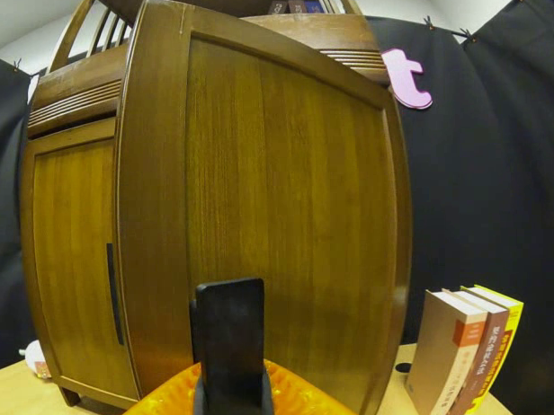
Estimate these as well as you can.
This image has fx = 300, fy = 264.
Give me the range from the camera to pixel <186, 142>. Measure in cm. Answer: About 15.0 cm
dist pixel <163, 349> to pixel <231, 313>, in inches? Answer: About 2.6 in
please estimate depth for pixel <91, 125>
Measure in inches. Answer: About 12.6 in
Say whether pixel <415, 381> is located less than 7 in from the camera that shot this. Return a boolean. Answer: False
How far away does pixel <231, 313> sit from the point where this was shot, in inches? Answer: About 4.3 in
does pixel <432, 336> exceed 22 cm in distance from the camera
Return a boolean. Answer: True
